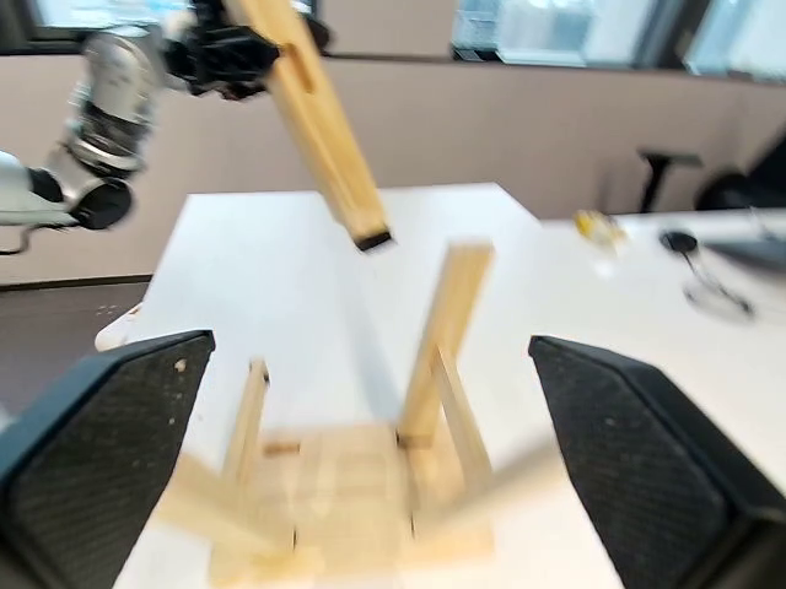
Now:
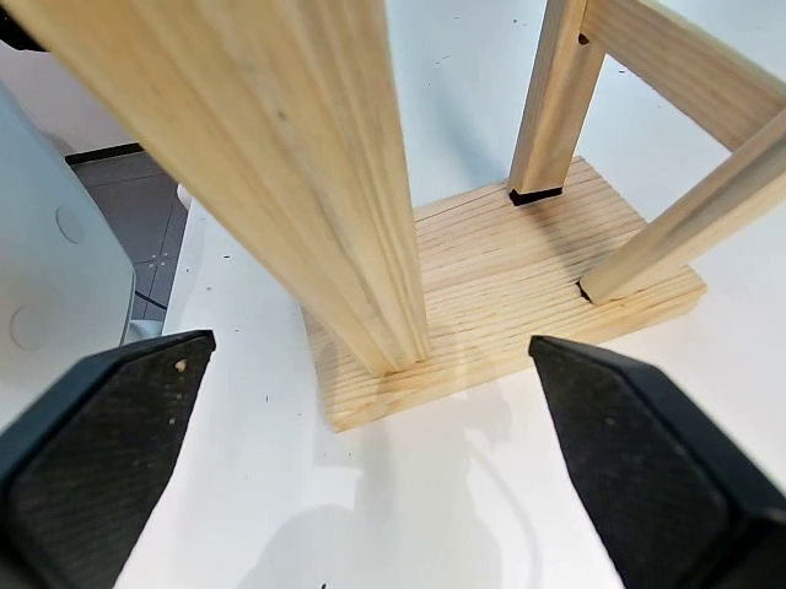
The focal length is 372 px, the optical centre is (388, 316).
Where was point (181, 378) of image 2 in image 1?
on the gripper
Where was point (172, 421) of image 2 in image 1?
on the gripper
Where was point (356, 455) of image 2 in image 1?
out of view
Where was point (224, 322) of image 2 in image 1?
hidden
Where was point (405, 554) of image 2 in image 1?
out of view
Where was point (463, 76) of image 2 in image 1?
[333, 312]
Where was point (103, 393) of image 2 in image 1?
on the gripper
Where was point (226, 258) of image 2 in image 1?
hidden
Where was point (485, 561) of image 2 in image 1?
out of view
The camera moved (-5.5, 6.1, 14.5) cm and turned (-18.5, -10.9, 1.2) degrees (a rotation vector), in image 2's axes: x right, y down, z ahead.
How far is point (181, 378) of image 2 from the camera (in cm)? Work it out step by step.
Same point in image 1: it moves with the camera, so can't triangulate
Depth by eye: about 8.6 cm
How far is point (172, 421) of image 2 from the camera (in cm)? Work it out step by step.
Same point in image 1: it moves with the camera, so can't triangulate
Depth by eye: about 8.2 cm
